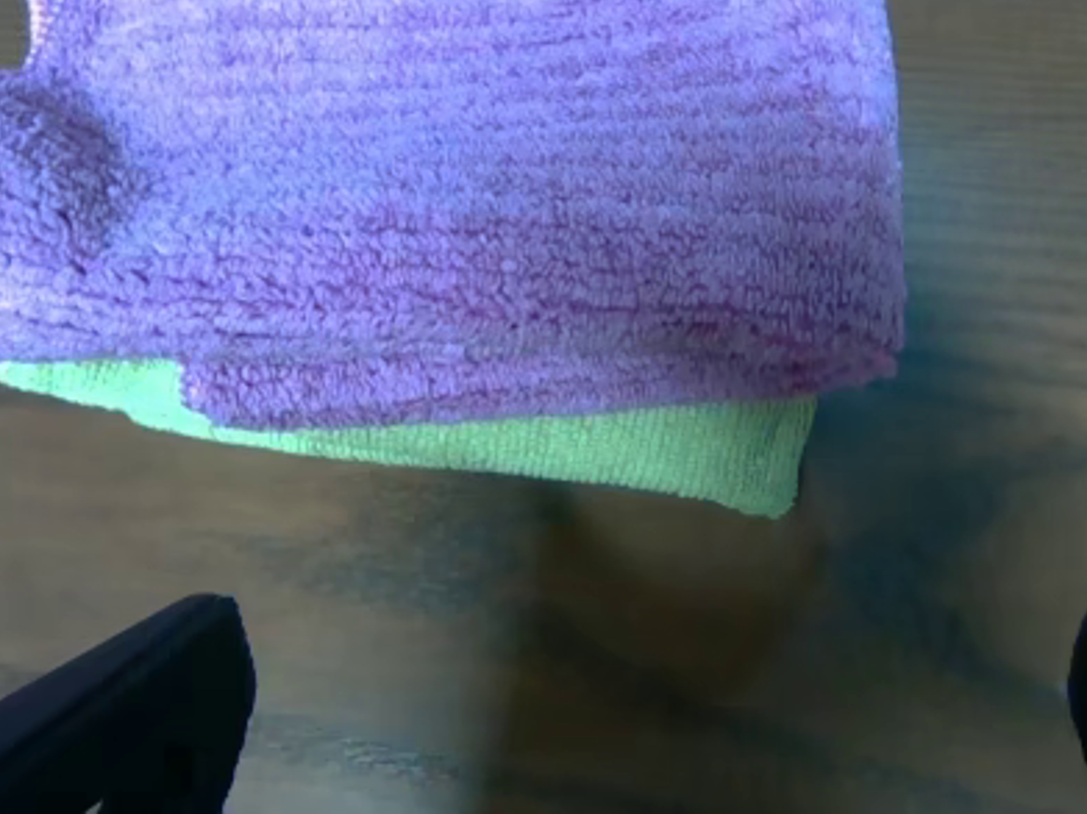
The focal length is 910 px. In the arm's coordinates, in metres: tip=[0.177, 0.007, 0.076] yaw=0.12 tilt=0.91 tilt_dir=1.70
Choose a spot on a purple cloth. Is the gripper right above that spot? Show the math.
Purple cloth: at (429, 148)
Where the gripper would land: (635, 692)
Offset right in the image: about -0.036 m
Offset up in the image: about 0.079 m
Image right, in the arm's axes = (cos(yaw), sin(yaw)) = (cos(0.12), sin(0.12)) = (0.993, 0.120)
Image up, in the arm's axes = (-sin(yaw), cos(yaw)) = (-0.120, 0.993)
Move = offset right * image right + offset up * image up = -0.036 * (0.993, 0.120) + 0.079 * (-0.120, 0.993) = (-0.045, 0.074) m
Goal = tip + move = (0.177, 0.007) + (-0.045, 0.074) = (0.132, 0.081) m
Distance to move = sqrt((-0.045)^2 + 0.074^2) = 0.087 m
Lined up (within 0.02 m)? 0.087 >= 0.02, so no
